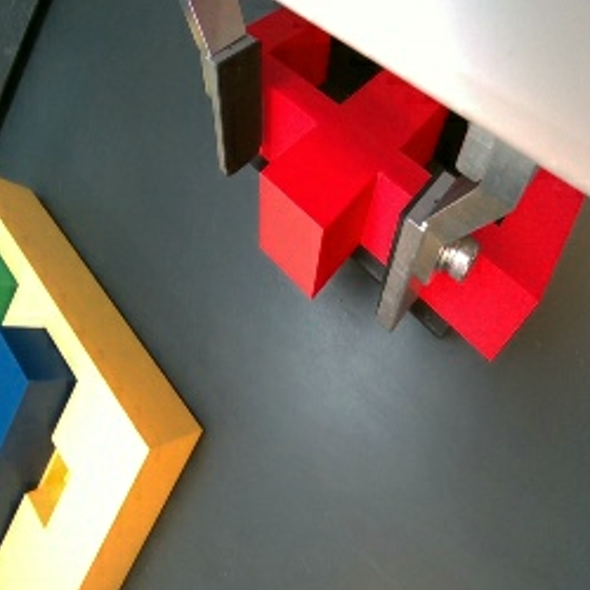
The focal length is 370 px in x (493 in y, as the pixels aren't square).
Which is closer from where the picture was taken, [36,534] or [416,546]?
[416,546]

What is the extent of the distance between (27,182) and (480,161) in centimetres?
37.1

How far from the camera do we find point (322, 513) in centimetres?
21.3

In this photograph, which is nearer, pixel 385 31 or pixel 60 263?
pixel 385 31

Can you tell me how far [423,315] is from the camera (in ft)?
0.560

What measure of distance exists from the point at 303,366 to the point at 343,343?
2.7 cm

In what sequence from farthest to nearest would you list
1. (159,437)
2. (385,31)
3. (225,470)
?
(225,470), (159,437), (385,31)

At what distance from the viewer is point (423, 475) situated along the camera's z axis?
0.196 m

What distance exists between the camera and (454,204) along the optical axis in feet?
0.339

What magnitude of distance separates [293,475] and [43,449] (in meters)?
0.154

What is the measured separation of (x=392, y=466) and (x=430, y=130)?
13.1 centimetres

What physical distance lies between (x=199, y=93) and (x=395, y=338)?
188 mm

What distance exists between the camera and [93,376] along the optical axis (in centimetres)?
20.9

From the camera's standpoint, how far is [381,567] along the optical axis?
200 millimetres

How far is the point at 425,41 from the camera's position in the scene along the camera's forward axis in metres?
0.066

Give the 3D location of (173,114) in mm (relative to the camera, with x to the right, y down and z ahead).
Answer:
(-91, -101, 272)

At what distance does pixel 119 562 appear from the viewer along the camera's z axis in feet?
0.759

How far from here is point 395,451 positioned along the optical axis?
20.2 centimetres

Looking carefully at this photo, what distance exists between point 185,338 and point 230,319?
3.6cm

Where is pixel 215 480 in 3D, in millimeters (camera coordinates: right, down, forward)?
(-51, 90, 238)

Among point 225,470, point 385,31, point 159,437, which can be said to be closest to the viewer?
point 385,31

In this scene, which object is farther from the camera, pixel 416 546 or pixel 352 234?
pixel 416 546

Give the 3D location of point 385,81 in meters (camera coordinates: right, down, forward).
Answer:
(0.042, -0.075, 0.173)
